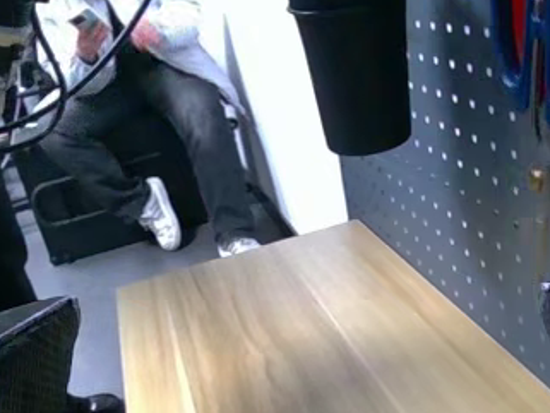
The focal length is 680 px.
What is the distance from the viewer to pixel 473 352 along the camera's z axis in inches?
20.34

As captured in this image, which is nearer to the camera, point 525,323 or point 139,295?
point 525,323

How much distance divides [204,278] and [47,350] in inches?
25.69

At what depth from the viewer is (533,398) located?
454 millimetres

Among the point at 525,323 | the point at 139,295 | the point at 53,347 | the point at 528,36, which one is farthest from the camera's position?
the point at 139,295

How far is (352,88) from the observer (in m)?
0.451

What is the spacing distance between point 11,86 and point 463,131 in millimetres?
309

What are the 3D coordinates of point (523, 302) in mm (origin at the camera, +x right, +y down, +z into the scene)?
(172, 67, 470)

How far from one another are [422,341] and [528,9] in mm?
301

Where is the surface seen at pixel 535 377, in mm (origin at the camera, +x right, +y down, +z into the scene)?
(184, 121, 475)

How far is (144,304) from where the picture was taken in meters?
0.702

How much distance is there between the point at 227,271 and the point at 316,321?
0.541 feet

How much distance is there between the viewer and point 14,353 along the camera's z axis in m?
0.076

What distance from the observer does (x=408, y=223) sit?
2.198 feet

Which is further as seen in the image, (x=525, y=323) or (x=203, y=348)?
(x=203, y=348)

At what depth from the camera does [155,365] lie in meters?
0.582

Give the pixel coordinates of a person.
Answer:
(175, 23)

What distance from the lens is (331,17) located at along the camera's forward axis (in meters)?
0.427
